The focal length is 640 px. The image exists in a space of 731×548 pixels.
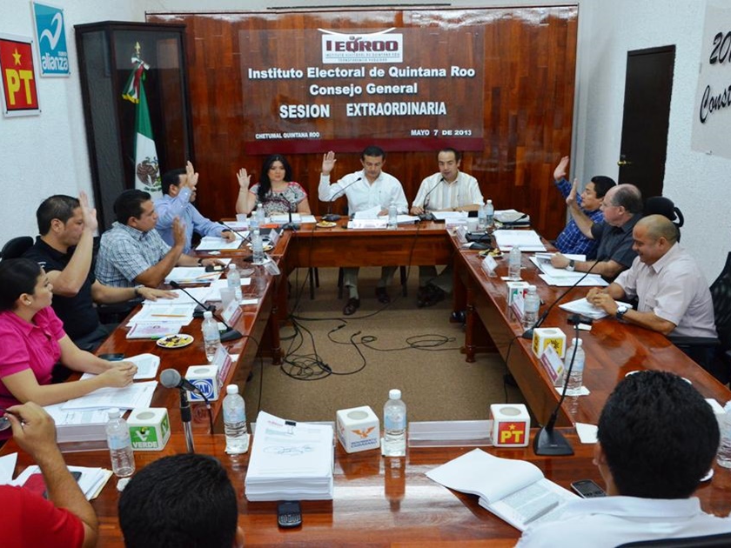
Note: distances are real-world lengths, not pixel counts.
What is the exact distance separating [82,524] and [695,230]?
4195mm

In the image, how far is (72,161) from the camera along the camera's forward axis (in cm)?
468

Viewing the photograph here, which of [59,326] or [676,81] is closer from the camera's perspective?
[59,326]

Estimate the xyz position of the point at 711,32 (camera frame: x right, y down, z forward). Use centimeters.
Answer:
(220, -154, 412)

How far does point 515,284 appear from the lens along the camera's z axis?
9.28 feet

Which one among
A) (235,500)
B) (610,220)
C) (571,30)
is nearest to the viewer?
(235,500)

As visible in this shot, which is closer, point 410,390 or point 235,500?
point 235,500

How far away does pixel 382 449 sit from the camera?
1639 millimetres

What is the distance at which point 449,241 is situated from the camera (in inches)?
170

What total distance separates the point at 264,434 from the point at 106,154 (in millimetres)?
3986

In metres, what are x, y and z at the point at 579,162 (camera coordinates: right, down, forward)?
(2.10, -1.10, 6.35)

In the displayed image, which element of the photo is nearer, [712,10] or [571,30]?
[712,10]

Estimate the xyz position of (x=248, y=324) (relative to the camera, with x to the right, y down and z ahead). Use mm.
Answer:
(-481, 209, 2642)

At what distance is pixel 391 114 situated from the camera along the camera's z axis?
226 inches

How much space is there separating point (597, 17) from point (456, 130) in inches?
68.2

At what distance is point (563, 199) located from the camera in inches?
232

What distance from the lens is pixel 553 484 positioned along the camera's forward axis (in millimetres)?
1484

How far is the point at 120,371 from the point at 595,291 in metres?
1.92

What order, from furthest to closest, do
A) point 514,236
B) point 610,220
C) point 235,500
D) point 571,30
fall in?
point 571,30, point 514,236, point 610,220, point 235,500

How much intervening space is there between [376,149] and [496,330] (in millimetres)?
2233

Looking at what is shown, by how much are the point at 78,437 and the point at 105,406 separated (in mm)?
150

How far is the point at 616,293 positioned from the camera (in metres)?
2.91

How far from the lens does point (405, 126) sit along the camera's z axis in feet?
18.9
